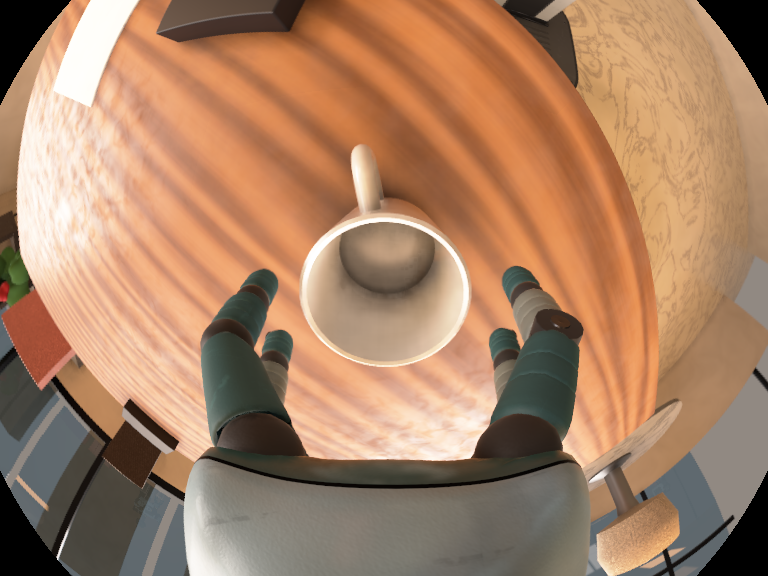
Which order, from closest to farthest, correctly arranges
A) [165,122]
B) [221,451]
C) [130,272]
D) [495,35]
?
[221,451], [495,35], [165,122], [130,272]

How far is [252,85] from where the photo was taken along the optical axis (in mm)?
147

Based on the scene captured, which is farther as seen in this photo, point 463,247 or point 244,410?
point 463,247

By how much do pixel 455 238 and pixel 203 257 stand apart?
24.6 cm

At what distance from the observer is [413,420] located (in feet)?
1.030

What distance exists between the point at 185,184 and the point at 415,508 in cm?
28.5

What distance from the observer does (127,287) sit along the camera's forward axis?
0.777ft

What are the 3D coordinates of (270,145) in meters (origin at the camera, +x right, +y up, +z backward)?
(-0.093, 0.116, -0.173)

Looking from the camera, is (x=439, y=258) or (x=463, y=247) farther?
(x=463, y=247)

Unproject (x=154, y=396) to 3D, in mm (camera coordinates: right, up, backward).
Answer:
(-488, -231, -354)

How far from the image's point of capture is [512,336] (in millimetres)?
124

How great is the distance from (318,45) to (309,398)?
376 millimetres

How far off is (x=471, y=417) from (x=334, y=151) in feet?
1.166

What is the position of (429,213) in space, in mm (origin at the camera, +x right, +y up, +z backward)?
(36, 60, -197)

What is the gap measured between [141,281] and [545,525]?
406 mm

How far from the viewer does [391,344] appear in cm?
16.2

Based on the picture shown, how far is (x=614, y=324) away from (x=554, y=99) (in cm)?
28.4

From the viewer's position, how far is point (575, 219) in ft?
0.624

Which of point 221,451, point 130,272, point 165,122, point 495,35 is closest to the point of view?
point 221,451

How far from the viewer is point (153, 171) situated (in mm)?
173

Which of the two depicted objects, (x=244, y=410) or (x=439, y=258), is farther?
(x=439, y=258)

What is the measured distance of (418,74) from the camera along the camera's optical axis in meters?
0.147

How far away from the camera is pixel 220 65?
133 millimetres
